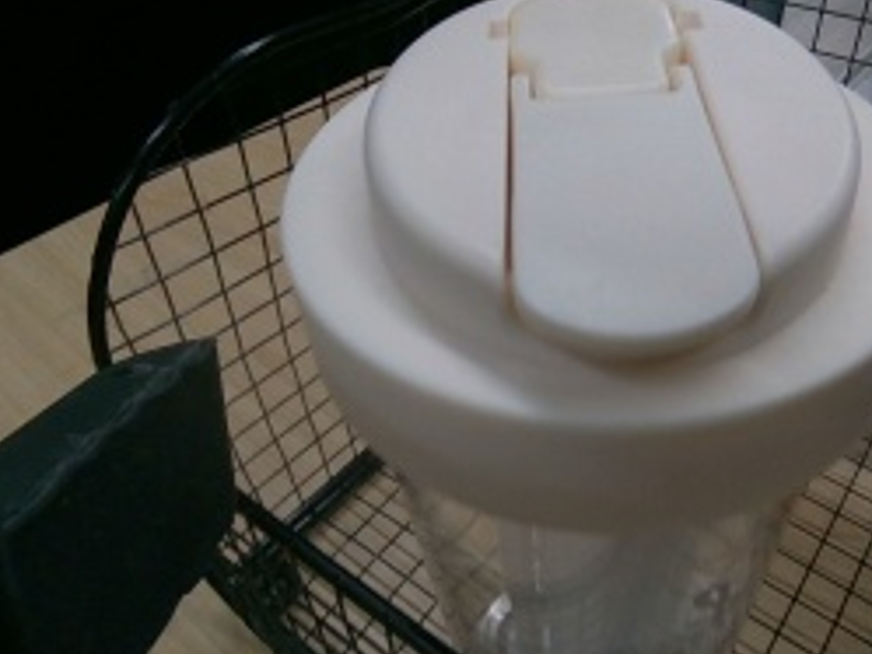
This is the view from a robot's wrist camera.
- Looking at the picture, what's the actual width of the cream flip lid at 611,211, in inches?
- 2.9 inches
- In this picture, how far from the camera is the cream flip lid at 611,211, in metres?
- 0.078 metres
